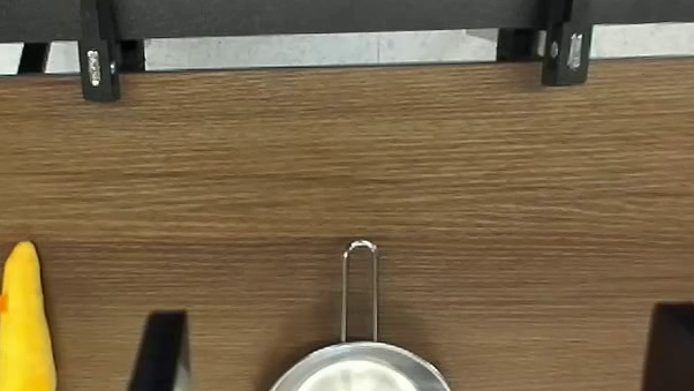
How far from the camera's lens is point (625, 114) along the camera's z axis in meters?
0.53

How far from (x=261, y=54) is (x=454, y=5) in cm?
53.6

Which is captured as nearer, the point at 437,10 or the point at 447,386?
the point at 437,10

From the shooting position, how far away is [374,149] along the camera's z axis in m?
0.52

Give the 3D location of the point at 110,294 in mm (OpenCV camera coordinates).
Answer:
(-155, 65, 540)

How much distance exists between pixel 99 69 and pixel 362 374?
0.858 ft

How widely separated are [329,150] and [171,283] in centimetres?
13.4

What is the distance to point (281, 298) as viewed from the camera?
1.798 feet

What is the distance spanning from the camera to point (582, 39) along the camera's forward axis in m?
0.46

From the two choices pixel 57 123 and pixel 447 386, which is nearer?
pixel 57 123

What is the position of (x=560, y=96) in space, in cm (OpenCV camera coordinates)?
(12.6, -5.8, 52.0)

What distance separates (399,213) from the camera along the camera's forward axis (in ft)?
1.76

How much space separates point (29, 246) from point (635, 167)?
37.7 centimetres

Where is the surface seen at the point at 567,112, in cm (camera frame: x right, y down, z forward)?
(13.1, -4.9, 52.4)

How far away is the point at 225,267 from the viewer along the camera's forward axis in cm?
53.9

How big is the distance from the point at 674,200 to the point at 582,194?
0.189 ft

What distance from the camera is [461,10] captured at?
49.4 cm

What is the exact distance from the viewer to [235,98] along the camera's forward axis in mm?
506

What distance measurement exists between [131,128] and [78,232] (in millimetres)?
78

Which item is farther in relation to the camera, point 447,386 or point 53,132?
point 447,386

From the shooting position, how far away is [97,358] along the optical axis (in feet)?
1.81
